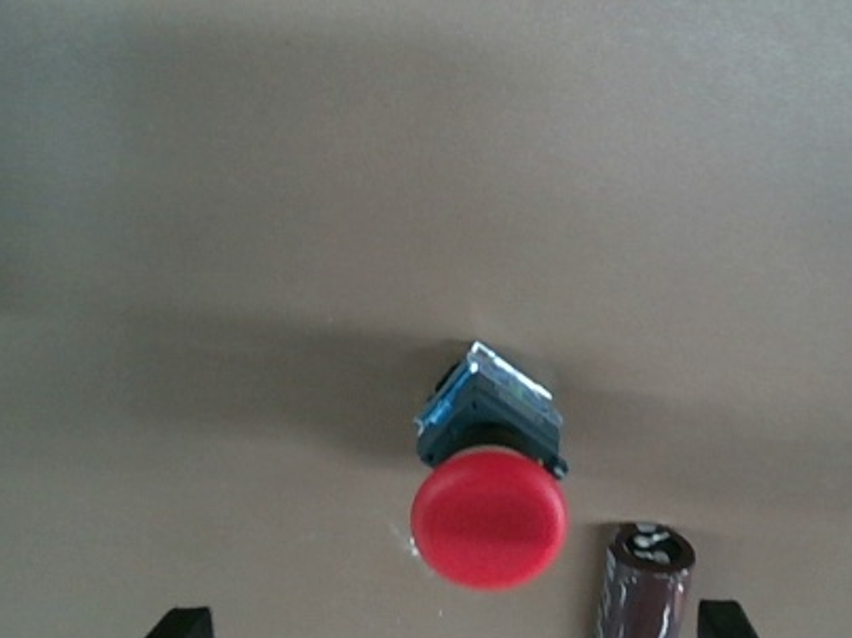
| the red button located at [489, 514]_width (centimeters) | 4 |
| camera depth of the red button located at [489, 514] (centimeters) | 19 |
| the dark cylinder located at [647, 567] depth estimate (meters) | 0.26 |
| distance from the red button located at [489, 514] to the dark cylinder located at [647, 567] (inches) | 4 |
